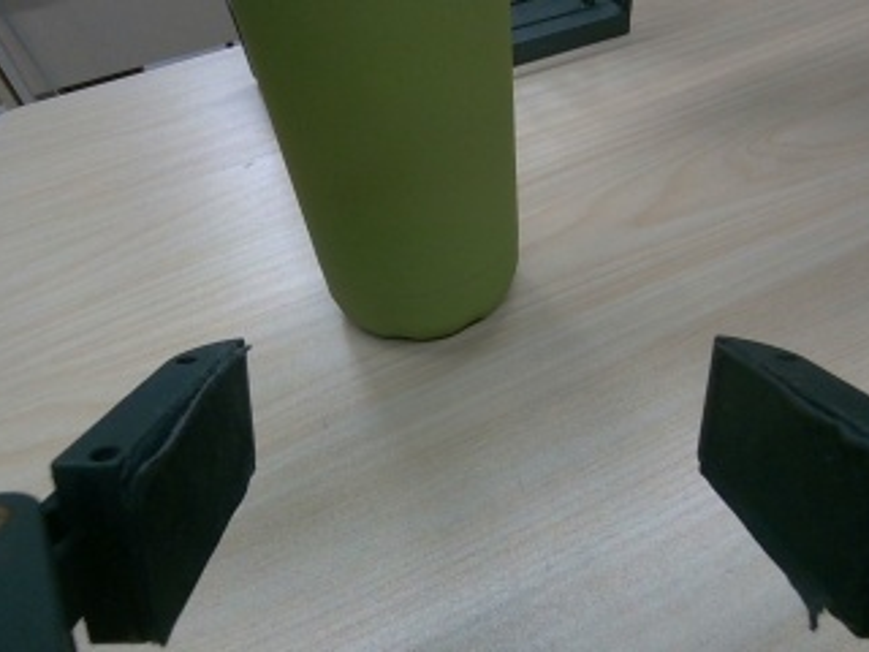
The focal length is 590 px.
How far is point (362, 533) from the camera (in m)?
0.156
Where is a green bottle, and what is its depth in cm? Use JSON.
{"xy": [381, 71], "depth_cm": 14.1}
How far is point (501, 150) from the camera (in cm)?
17.0
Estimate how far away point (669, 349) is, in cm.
18.7
